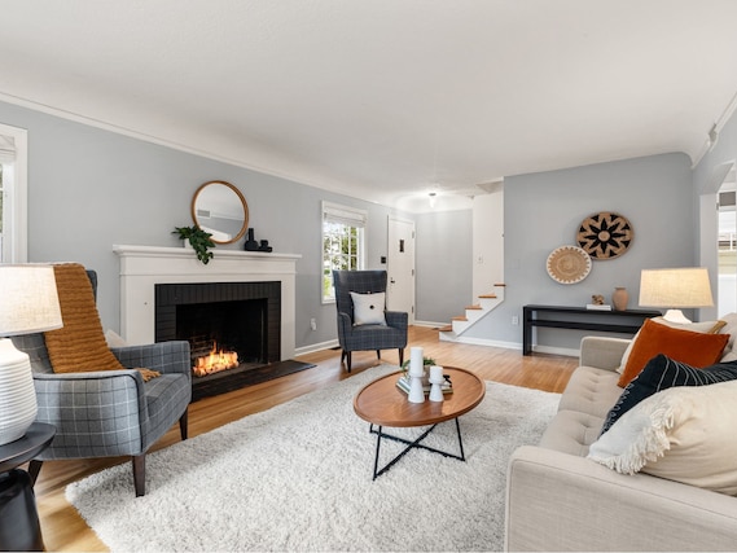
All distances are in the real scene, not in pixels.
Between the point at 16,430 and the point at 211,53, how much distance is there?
2.14 m

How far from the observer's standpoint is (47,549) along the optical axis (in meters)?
1.37

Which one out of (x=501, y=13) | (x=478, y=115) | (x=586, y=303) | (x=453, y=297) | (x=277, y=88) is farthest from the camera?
(x=453, y=297)

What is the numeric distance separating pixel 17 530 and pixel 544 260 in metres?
5.24

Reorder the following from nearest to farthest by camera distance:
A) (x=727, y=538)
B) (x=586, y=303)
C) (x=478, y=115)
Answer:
(x=727, y=538) → (x=478, y=115) → (x=586, y=303)

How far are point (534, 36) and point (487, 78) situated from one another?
454 mm

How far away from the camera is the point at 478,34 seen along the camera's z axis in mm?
2081

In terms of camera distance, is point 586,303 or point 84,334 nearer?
point 84,334

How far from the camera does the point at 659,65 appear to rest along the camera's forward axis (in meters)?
2.46

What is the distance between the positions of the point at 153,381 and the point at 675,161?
17.8 ft

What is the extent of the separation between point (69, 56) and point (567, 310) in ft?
16.9

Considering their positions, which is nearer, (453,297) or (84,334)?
(84,334)

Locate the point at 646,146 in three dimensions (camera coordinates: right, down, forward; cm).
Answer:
(291, -136, 406)

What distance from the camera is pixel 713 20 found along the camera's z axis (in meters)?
2.02

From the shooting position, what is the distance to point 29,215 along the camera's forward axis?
2.47 metres

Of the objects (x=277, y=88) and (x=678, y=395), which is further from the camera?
(x=277, y=88)

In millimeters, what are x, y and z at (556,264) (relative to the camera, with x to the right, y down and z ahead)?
(2370, -148, 4853)

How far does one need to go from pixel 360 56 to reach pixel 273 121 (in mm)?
1242

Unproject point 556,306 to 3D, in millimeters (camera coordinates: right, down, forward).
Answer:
(2360, 377, 4833)

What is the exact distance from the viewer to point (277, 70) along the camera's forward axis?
94.8 inches

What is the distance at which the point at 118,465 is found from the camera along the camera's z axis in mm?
1933

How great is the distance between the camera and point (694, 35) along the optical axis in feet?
7.07

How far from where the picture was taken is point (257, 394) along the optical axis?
124 inches
